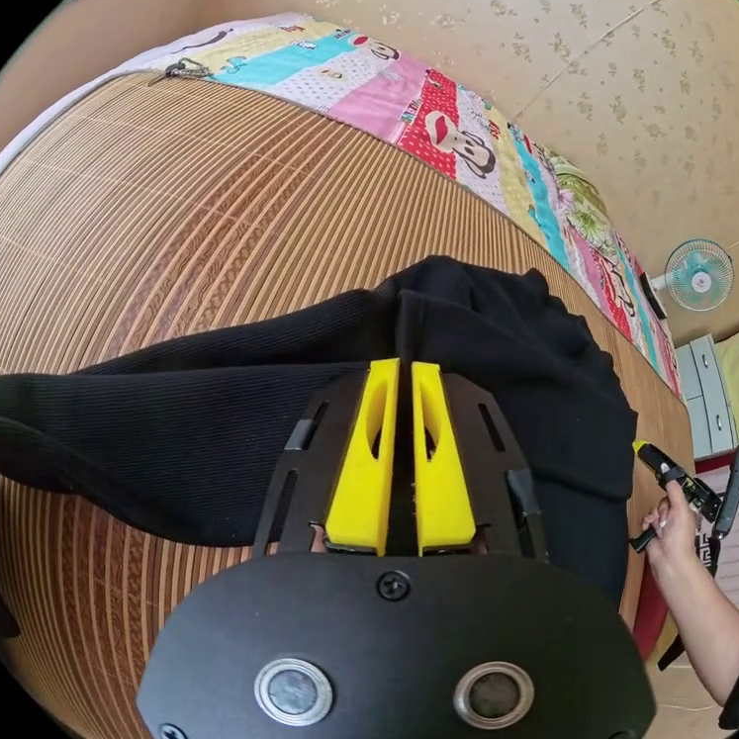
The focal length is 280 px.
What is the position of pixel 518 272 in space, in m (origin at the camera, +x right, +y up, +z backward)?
(0.214, 0.142, -0.352)

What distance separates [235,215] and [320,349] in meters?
0.15

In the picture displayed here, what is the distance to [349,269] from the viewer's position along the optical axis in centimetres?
23.6

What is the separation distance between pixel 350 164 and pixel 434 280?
0.19 metres

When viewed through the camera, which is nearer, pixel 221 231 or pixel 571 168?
pixel 221 231

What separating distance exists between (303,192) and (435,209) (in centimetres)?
17.2

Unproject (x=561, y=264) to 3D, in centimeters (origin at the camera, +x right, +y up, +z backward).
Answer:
(37.3, 21.0, -44.2)

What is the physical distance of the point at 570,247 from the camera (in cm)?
56.0

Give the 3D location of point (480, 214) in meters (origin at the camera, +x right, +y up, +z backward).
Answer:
(0.162, 0.237, -0.362)

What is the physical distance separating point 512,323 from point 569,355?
0.12 metres

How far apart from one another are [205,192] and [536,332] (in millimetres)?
387

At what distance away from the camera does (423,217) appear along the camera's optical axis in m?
0.30

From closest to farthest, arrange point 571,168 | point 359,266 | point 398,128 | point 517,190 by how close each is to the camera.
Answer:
point 359,266 < point 398,128 < point 517,190 < point 571,168

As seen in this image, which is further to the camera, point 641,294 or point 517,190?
point 641,294

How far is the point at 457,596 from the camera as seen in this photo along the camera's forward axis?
42 mm

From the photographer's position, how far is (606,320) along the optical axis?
509mm

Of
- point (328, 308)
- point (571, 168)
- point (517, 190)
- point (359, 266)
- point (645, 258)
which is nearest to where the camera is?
point (328, 308)

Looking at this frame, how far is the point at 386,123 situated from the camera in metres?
0.36

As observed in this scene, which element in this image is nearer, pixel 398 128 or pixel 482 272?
pixel 482 272

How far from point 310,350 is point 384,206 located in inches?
8.11

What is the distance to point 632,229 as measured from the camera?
892 millimetres

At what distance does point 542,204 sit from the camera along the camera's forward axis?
549mm

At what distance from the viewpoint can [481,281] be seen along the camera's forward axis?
27.4 centimetres
